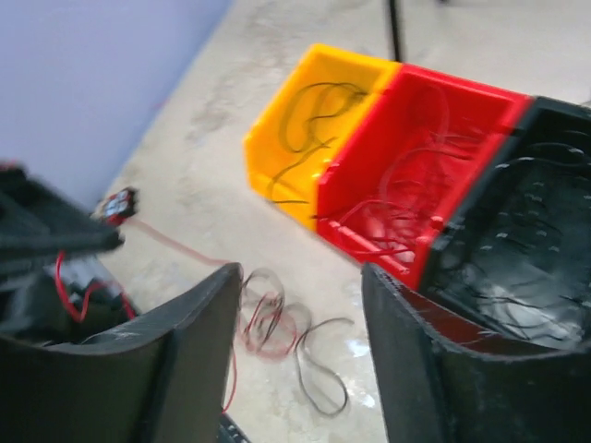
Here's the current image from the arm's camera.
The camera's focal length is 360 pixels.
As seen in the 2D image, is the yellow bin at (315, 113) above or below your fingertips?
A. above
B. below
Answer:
A
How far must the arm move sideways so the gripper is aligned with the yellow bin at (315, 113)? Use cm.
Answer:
right: 1.6 centimeters
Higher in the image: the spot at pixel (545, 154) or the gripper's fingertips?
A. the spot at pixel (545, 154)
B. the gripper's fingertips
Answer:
A
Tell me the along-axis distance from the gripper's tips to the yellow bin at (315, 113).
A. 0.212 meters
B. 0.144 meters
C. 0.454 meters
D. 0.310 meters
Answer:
D
